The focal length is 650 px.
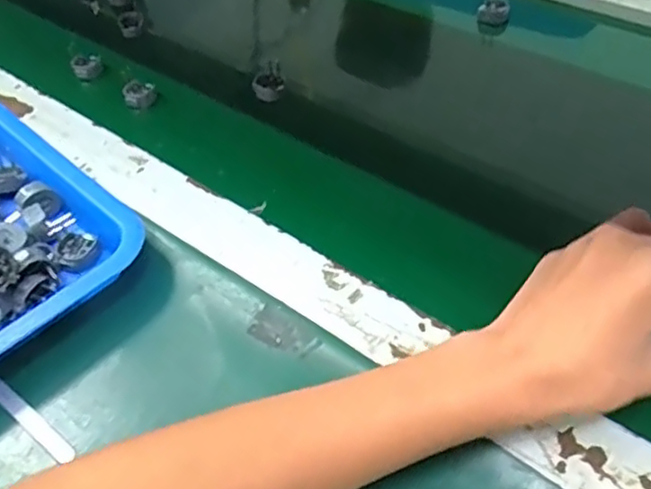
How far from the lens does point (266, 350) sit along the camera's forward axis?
37.6 centimetres

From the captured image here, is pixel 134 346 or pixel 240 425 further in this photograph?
pixel 134 346

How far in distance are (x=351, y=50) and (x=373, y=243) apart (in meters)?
0.851

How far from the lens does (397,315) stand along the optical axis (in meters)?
0.391

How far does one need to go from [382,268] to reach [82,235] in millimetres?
263

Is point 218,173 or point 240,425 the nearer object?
point 240,425

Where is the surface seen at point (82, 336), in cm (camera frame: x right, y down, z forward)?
(-15.2, 5.8, 40.3)

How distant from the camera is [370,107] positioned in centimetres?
142.1

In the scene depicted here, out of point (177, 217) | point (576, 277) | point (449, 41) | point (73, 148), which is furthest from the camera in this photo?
point (449, 41)

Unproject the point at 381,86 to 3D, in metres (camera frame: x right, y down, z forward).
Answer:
(0.121, -0.338, 1.387)

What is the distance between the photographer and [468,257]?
1.945ft

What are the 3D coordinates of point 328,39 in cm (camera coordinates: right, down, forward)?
(0.7, -42.9, 134.9)

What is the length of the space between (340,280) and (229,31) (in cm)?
118.2

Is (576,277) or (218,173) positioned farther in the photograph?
(218,173)

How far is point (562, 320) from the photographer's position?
304mm

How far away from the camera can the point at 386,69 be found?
54.00 inches

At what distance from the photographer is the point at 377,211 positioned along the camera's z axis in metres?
0.579

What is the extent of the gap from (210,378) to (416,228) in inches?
11.01

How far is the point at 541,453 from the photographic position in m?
0.327

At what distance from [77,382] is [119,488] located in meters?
0.161

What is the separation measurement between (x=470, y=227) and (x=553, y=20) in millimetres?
286

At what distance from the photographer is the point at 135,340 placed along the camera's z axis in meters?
0.398

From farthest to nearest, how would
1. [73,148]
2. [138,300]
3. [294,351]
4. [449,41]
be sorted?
1. [449,41]
2. [73,148]
3. [138,300]
4. [294,351]
